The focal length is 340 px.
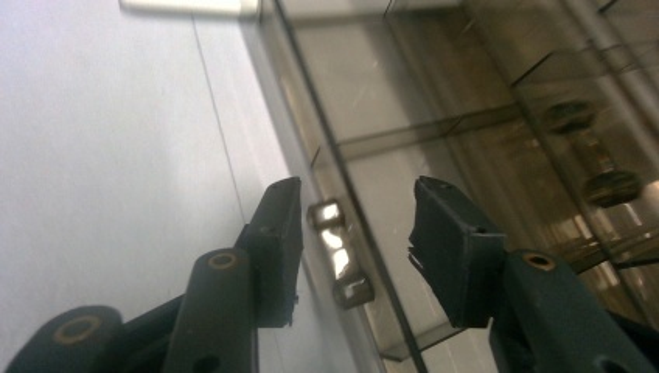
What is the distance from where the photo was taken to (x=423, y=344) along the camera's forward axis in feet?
0.399

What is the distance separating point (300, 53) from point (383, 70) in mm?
41

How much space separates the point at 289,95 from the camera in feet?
0.482

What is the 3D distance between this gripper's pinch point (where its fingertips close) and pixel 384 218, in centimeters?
2.9

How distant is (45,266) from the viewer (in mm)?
102

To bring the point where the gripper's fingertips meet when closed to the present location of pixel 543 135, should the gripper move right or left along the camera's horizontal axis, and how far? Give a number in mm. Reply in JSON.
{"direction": "right", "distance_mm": 66}

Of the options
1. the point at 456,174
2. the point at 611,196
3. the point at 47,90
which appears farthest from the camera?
the point at 456,174

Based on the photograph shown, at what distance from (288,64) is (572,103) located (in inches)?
4.34

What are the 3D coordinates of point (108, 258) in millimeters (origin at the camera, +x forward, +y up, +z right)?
(107, -23, -70)

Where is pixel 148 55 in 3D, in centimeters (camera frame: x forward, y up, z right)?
(13.7, 5.3, -7.4)

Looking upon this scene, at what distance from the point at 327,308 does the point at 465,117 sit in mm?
107

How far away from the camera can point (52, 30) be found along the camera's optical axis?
0.131m

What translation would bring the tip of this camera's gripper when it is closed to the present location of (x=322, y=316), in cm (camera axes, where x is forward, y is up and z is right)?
(0.5, -3.9, -1.1)

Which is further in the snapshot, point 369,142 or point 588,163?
point 369,142

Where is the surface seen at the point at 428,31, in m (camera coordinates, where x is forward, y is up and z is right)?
(0.173, 0.079, 0.051)

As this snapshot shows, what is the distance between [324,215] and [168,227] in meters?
0.053

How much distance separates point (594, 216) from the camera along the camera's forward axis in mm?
108

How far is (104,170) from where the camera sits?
117mm

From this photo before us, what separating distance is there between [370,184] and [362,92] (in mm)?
46

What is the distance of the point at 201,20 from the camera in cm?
15.0

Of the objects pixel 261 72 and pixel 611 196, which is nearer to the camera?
pixel 611 196

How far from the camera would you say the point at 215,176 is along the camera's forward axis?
0.126 m

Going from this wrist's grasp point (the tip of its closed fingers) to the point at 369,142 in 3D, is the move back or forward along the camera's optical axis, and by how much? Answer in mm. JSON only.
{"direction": "forward", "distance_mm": 36}

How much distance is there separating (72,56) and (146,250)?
83 millimetres

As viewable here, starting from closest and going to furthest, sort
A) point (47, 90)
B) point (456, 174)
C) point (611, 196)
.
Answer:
point (611, 196)
point (47, 90)
point (456, 174)

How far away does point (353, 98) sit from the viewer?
155 mm
